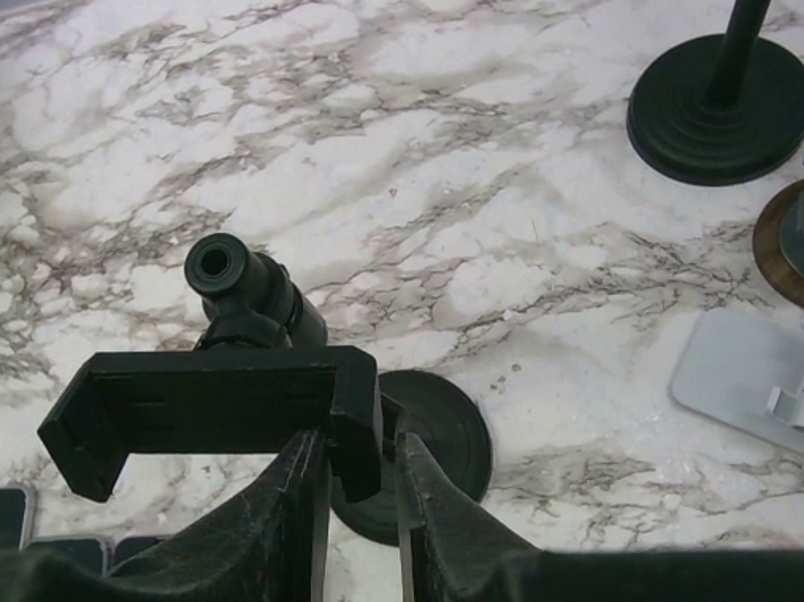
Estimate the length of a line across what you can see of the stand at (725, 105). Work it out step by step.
True size ≈ 11.2 cm
Opposite edges: (655, 168), (787, 51)
Apparent size = √((787 − 655)² + (168 − 51)²) = 176 px
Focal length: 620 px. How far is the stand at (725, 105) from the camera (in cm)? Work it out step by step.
Distance = focal length × true size ÷ apparent size = 620 × 11.2 ÷ 176 = 39.5 cm
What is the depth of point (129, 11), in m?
0.62
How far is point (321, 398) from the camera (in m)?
0.14
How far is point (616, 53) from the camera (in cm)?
45.5
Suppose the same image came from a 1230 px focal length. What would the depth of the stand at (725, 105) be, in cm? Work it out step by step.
Distance = focal length × true size ÷ apparent size = 1230 × 11.2 ÷ 176 = 78.3 cm
